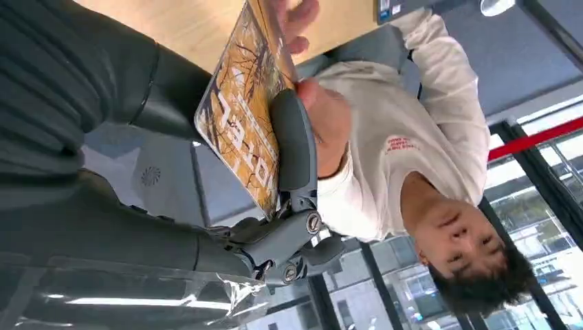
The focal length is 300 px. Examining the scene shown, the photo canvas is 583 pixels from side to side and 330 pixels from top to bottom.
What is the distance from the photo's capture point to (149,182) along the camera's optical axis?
1284 millimetres

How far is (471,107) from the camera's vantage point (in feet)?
2.363

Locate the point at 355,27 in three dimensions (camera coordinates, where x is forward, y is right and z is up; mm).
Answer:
(572, 122, 270)

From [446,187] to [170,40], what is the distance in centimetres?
65.6

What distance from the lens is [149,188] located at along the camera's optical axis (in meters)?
1.283

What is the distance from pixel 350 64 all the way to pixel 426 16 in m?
0.227

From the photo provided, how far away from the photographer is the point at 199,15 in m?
0.454

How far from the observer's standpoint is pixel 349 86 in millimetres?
837

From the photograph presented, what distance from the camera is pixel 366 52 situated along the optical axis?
83.5 cm

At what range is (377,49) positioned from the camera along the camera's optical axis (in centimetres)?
82.7

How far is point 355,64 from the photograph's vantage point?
33.73 inches

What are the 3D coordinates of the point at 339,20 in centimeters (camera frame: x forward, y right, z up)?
(54.5, 8.8, 27.1)
